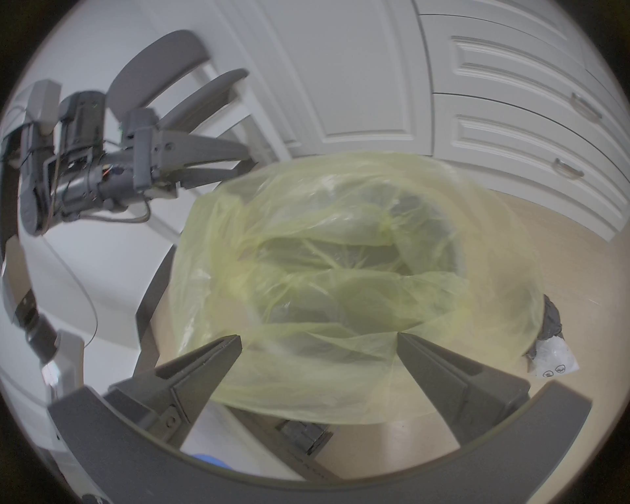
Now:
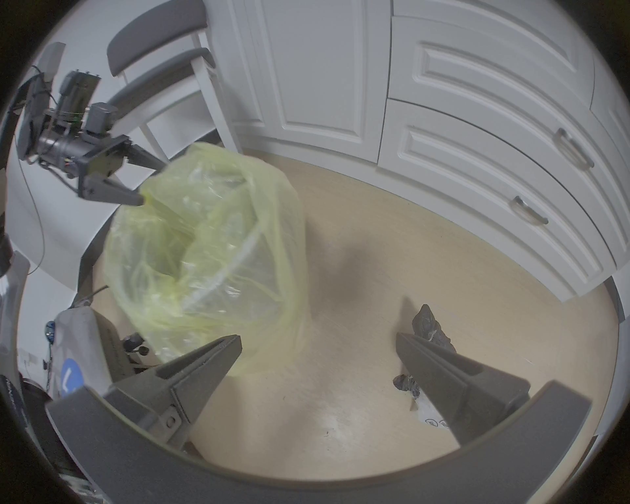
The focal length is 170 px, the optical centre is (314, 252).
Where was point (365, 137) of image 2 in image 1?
[416, 133]
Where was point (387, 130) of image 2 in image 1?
[438, 123]
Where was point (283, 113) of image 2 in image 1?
[321, 127]
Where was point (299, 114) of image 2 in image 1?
[340, 124]
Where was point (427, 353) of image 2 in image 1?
on the gripper
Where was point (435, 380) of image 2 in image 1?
on the gripper
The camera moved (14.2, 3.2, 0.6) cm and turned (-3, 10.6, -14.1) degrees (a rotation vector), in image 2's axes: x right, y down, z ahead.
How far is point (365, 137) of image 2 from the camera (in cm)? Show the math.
Match in image 1: (416, 133)
Lens distortion: too large to triangulate
Depth ≈ 38.1 cm
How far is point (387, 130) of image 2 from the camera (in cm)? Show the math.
Match in image 1: (438, 123)
Lens distortion: too large to triangulate
Depth ≈ 33.0 cm
